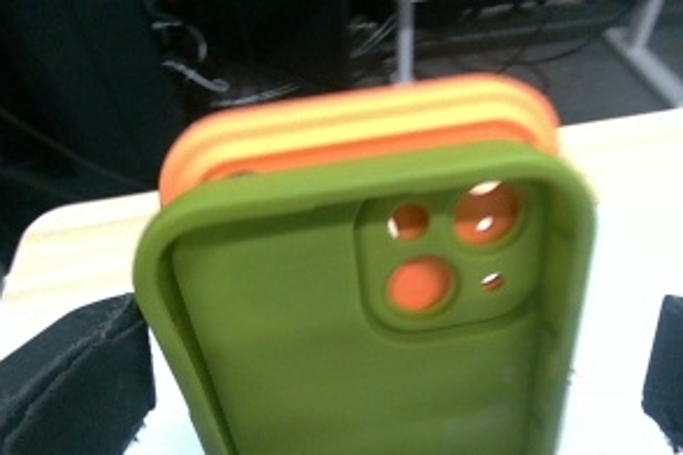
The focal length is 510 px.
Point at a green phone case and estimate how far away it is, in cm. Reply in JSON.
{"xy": [372, 384], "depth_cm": 10.4}
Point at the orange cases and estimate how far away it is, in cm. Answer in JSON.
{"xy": [361, 124], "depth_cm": 8.2}
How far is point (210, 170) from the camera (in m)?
0.081
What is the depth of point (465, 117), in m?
0.082
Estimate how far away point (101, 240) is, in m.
0.303
